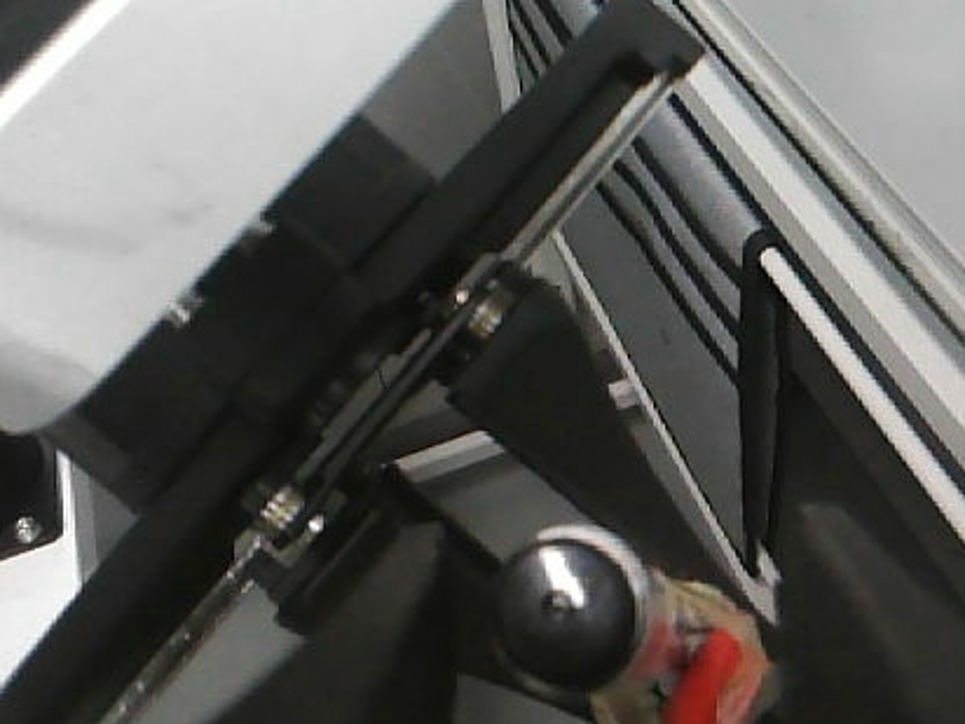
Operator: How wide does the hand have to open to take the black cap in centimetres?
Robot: Around 1.2 centimeters.
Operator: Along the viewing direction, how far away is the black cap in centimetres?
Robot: Around 9.8 centimeters.
